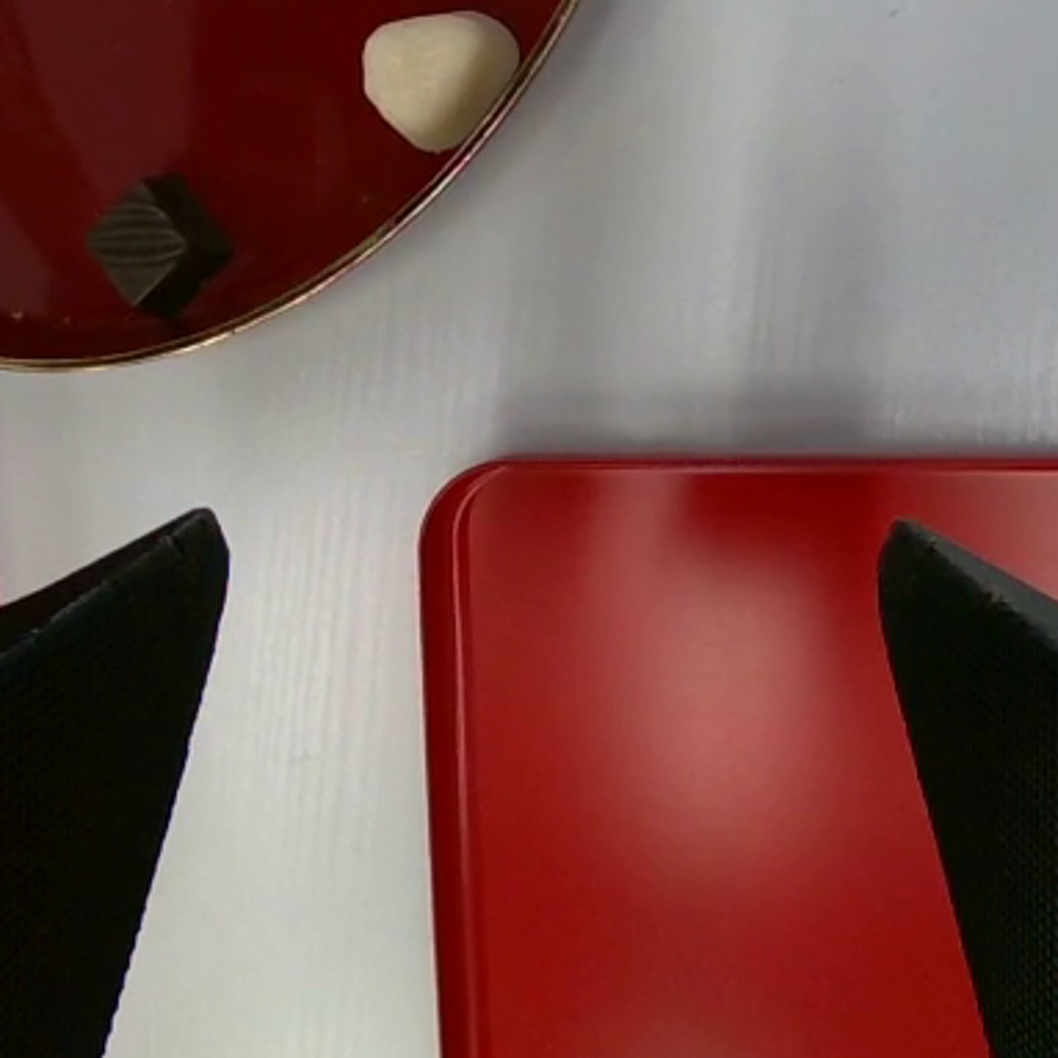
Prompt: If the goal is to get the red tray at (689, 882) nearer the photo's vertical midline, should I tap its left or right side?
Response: right

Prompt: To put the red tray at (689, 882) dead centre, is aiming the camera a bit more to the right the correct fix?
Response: yes

